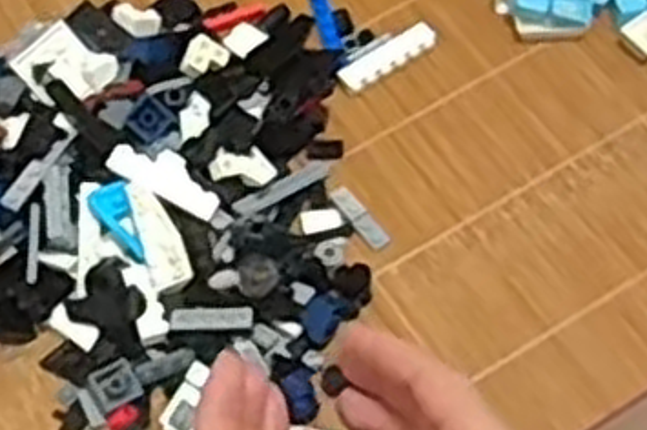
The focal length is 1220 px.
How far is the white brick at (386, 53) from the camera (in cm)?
54.4
